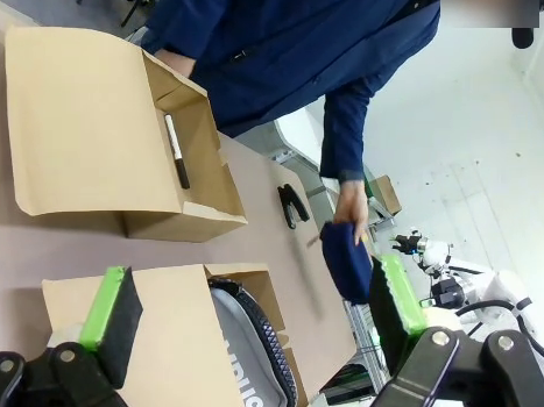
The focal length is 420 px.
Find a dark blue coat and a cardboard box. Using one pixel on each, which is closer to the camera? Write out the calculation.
Dark blue coat: at (283, 2), depth ≈ 77.1 cm
Cardboard box: at (91, 97), depth ≈ 44.5 cm
Depths: 44.5 < 77.1
Answer: cardboard box
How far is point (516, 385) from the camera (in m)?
0.07
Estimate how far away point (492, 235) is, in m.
2.97
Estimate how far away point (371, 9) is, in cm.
77.2
